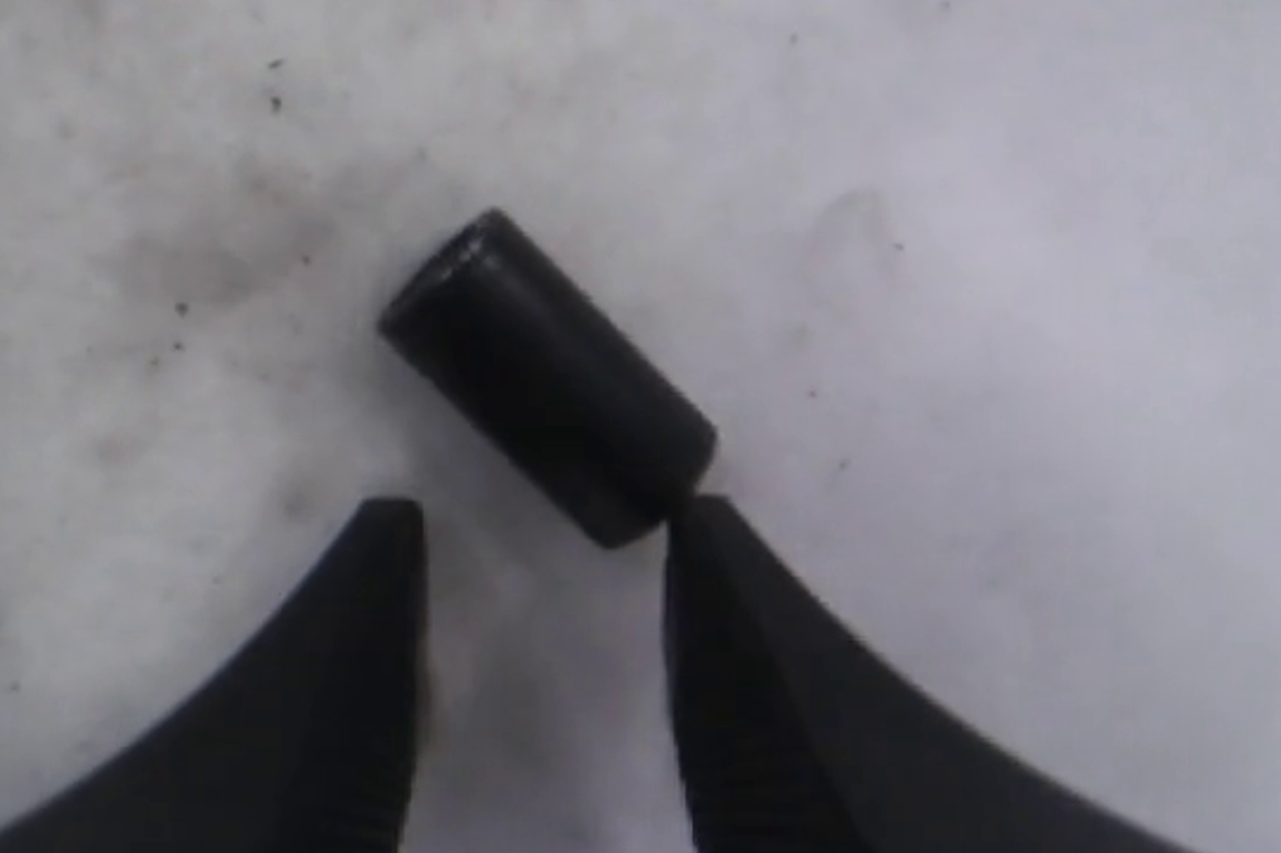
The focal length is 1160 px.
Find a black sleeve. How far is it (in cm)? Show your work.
Location: (547, 374)
Edges: (494, 442), (613, 324)
Apparent span = √((613 − 494)² + (442 − 324)²) = 168 px
Real span ≈ 1.7 cm
Distance = focal length × real span / apparent span = 1160 × 1.7 / 168 = 11.7 cm
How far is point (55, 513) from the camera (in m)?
0.122
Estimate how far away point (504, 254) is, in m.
0.114
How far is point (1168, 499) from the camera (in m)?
0.144
